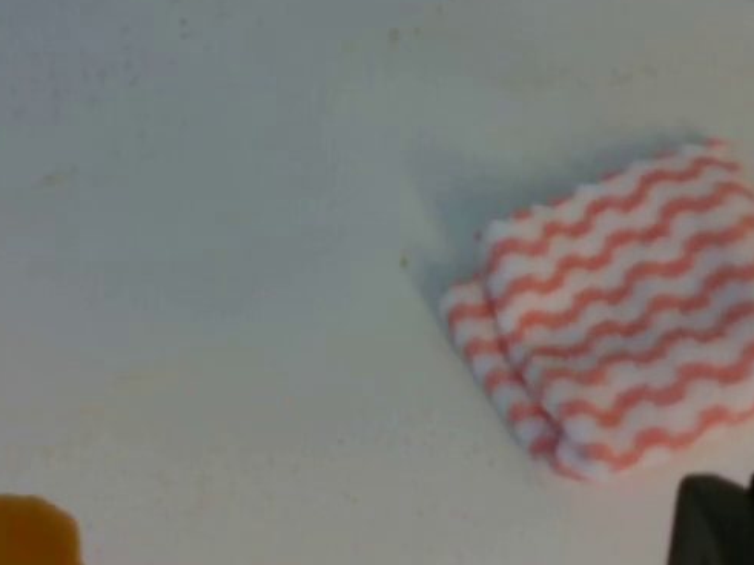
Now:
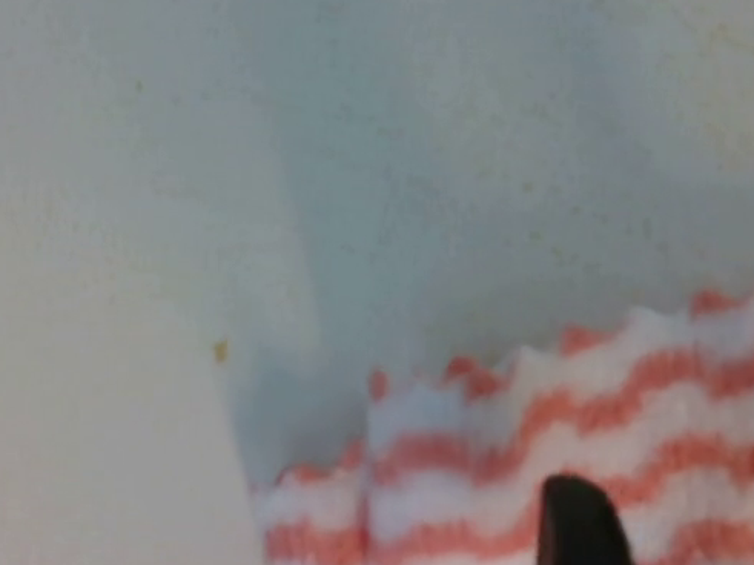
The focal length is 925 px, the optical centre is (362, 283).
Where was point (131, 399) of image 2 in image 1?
[320, 302]
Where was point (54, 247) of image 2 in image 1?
[265, 247]
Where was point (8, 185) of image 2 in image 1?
[237, 225]
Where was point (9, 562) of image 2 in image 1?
[284, 382]
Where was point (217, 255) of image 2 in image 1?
[343, 230]
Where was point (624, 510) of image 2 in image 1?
[565, 282]
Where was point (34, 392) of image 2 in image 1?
[274, 310]
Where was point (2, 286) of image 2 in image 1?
[246, 269]
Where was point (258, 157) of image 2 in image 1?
[351, 182]
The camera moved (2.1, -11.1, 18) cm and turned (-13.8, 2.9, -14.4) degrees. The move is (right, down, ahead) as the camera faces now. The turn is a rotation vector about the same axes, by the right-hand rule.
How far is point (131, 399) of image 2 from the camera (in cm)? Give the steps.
Same point in image 1: (320, 302)
Lens distortion: small
Without the rotation = (320, 302) rotated by (13.8, -2.9, 14.4) degrees = (297, 60)
Disparity in y = 60 - 399 = -339 px
Pixels from centre = 60 - 283 = -223 px
Depth = (focal length * move down - pixels from centre * move ahead) / disparity = (925 * (-11.1) - (-223) * 18) / (-339) = (-10267.5 - (-4014)) / (-339) = -6253.5 / (-339) = 18.4 cm
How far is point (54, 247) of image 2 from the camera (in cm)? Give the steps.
Same point in image 1: (265, 247)
Lens distortion: small
Without the rotation = (265, 247) rotated by (13.8, -2.9, 14.4) degrees = (254, -12)
Disparity in y = -12 - 247 = -259 px
Pixels from centre = -12 - 283 = -295 px
Depth = (focal length * move down - pixels from centre * move ahead) / disparity = (925 * (-11.1) - (-295) * 18) / (-259) = (-10267.5 - (-5310)) / (-259) = -4957.5 / (-259) = 19.1 cm
